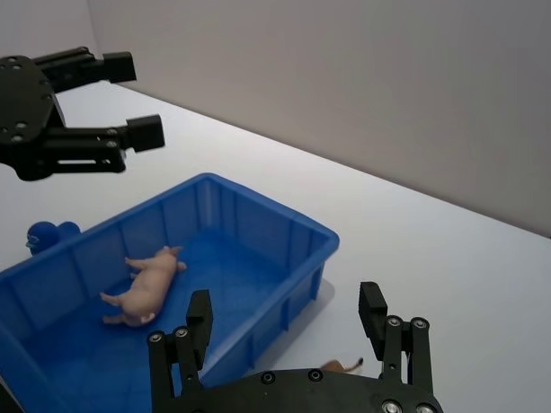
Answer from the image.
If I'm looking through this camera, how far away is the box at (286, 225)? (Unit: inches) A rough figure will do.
About 14 in.
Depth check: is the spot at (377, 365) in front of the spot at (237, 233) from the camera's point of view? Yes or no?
Yes.
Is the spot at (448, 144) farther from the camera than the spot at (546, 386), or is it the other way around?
The spot at (448, 144).
